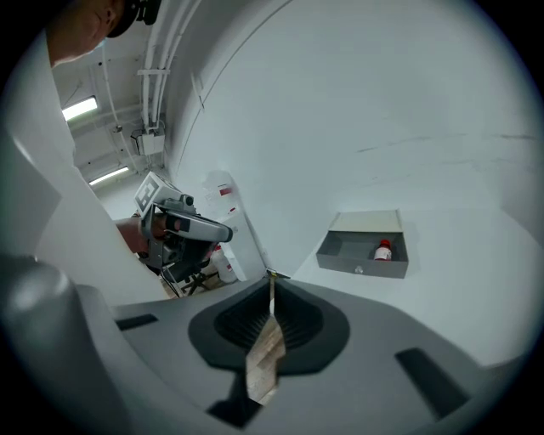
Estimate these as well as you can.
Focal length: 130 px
distance the spot at pixel [195, 187] to the spot at pixel [167, 121] (cm) = 171
farther-by the spot at pixel [167, 121] vs the spot at pixel [387, 244] (cm) = 154
camera range to the spot at pixel [378, 152] (cm) = 40
the spot at pixel [387, 244] / the spot at pixel [214, 279] distance (cm) = 176
camera range to the spot at pixel [201, 211] (cm) = 202
